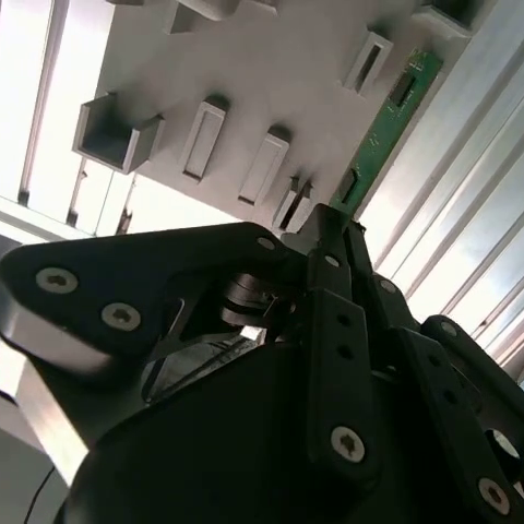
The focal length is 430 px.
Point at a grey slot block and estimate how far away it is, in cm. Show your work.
Location: (376, 49)
Edges: (355, 90), (382, 36)
Size in pixels = √((382 - 355)² + (90 - 36)²) = 60 px
Physical size ≈ 3.4 cm
Distance = focal length × physical size / size in pixels = 430 × 3.4 / 60 = 24.4 cm
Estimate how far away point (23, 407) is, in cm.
7.6
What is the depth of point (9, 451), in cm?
152.8
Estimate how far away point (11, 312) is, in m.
0.069
